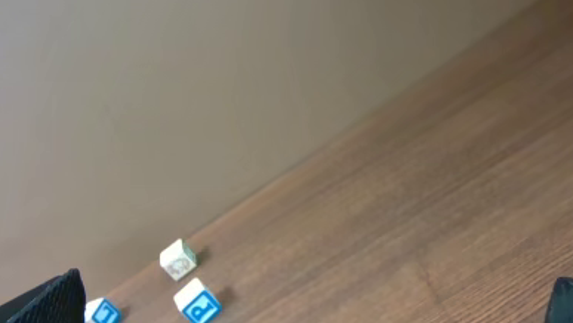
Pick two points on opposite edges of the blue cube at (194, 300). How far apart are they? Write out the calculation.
Physical size ≈ 4.1 cm
Edges: (182, 288), (213, 319)
Size in pixels = sqrt((213 - 182)^2 + (319 - 288)^2) = 44 px
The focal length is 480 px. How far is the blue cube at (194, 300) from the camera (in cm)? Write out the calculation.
Distance from the camera = focal length * physical size / size in pixels = 480 * 4.1 / 44 = 44.7 cm
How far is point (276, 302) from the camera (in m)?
0.42
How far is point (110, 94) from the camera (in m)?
0.58
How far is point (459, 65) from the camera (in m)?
0.61
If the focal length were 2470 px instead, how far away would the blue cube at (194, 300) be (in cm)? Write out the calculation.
Distance from the camera = focal length * physical size / size in pixels = 2470 * 4.1 / 44 = 230.2 cm
